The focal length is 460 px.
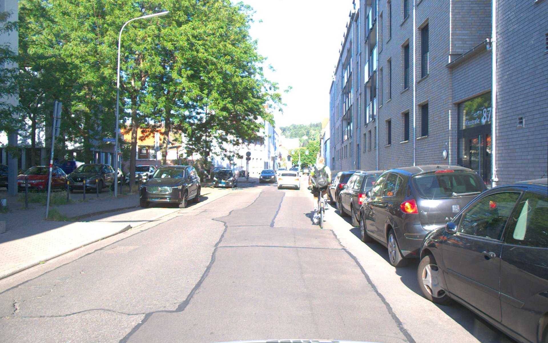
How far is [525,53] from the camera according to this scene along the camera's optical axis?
10179mm

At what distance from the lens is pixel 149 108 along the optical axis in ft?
80.9

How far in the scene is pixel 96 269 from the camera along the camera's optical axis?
7303 millimetres

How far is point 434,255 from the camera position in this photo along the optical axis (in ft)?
18.6

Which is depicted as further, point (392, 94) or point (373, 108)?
point (373, 108)

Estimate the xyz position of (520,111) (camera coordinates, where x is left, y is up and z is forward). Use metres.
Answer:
(-5.44, 1.21, 10.38)

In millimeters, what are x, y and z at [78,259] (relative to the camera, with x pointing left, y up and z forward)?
(3620, -1570, 8364)

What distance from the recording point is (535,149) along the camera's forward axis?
9719mm

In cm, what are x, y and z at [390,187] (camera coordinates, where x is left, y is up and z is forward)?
(-205, -32, 848)

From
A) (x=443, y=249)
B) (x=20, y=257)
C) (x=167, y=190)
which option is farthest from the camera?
(x=167, y=190)

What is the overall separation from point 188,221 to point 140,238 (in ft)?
11.5

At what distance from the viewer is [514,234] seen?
3.94 meters

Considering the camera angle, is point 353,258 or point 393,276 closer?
point 393,276

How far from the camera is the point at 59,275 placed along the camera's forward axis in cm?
695

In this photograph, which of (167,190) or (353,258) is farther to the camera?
(167,190)

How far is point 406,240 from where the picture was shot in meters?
7.30

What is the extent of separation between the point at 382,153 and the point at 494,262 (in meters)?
21.3

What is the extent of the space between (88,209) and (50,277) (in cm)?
1034

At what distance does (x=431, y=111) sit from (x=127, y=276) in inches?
512

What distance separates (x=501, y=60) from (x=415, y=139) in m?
7.30

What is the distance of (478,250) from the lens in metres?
4.40

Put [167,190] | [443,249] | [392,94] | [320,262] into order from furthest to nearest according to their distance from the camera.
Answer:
1. [392,94]
2. [167,190]
3. [320,262]
4. [443,249]

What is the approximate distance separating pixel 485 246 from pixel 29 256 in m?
7.84
